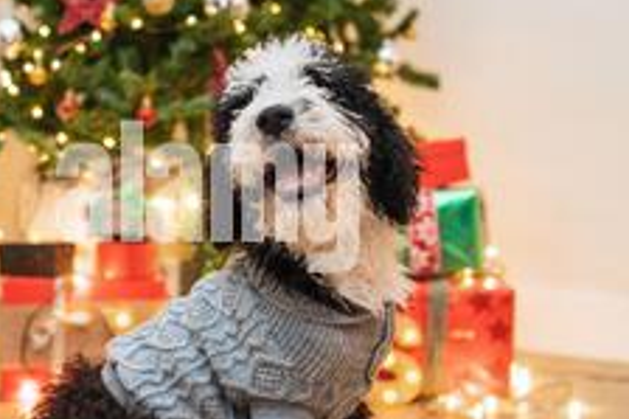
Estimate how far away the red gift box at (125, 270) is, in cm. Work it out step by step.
Opposite edges: (91, 288), (167, 288)
Actual span ~ 19.1 cm
Span in the image = 167 - 91 = 76 px
Focal length ~ 1140 px
Depth = focal length * actual span / span in the image = 1140 * 19.1 / 76 = 286.5 cm
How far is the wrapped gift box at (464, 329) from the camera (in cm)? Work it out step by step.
Opposite edges: (396, 336), (515, 336)
Actual span ~ 28.7 cm
Span in the image = 515 - 396 = 119 px
Depth = focal length * actual span / span in the image = 1140 * 28.7 / 119 = 274.9 cm
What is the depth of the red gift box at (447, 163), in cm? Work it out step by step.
Opposite edges: (419, 163), (470, 163)
Actual span ~ 13.5 cm
Span in the image = 470 - 419 = 51 px
Depth = focal length * actual span / span in the image = 1140 * 13.5 / 51 = 301.8 cm
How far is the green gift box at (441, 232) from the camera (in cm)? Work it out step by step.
Opposite edges: (446, 188), (446, 275)
Actual span ~ 21.7 cm
Span in the image = 275 - 188 = 87 px
Depth = focal length * actual span / span in the image = 1140 * 21.7 / 87 = 284.3 cm
